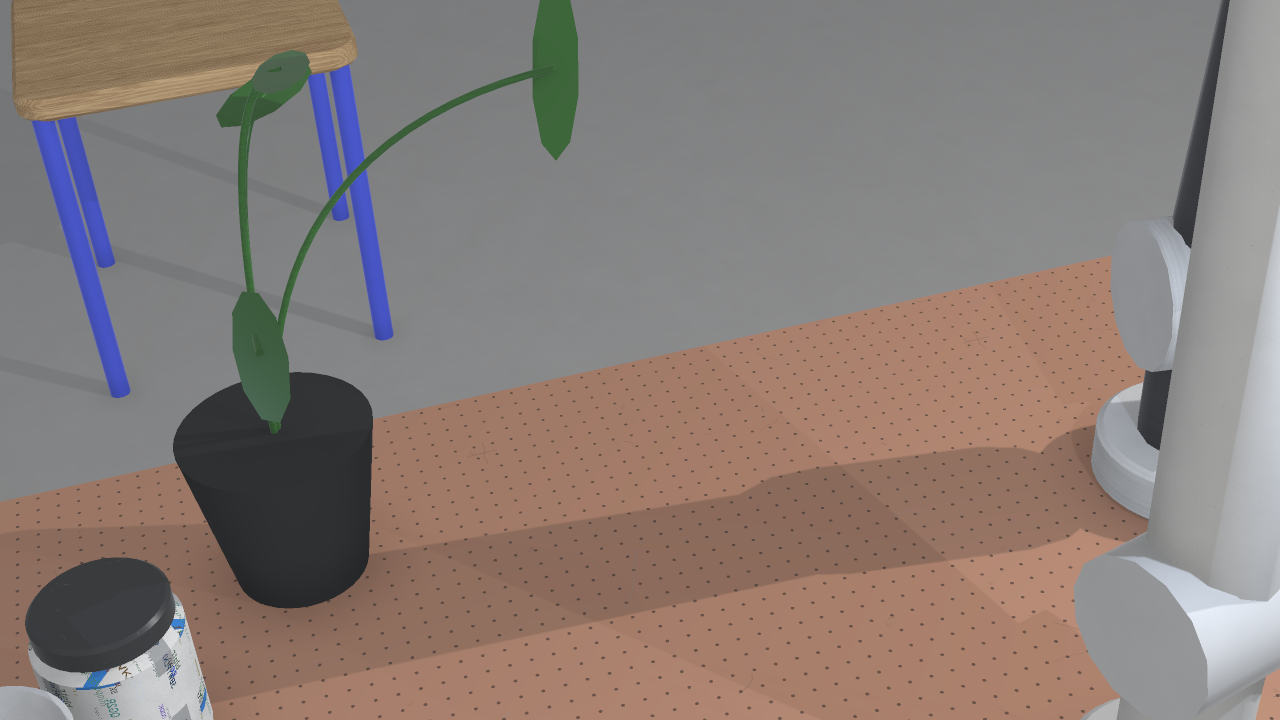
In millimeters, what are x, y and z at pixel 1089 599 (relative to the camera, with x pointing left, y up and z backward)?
(-196, -105, -709)

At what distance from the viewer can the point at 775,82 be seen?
3034 mm

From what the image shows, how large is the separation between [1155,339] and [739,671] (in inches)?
11.59

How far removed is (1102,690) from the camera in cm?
85.4

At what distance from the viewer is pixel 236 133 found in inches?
116.91

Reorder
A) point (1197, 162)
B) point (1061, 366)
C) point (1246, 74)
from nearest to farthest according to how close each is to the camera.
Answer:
point (1246, 74) < point (1197, 162) < point (1061, 366)

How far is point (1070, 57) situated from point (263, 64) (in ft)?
8.195

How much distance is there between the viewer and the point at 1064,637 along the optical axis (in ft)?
2.910

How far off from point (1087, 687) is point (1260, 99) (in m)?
0.403

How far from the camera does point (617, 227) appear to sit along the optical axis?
8.596 ft

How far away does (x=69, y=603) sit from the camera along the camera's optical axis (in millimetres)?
803

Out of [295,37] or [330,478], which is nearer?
[330,478]

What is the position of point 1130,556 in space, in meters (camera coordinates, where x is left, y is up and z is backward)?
(-0.205, -0.082, -0.679)

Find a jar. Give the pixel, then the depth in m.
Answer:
(116,644), 0.778 m

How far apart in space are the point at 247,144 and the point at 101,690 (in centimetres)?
28.2

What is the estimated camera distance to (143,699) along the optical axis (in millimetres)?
797

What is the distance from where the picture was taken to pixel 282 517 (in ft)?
2.894

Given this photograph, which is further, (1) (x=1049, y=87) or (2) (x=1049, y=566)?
(1) (x=1049, y=87)
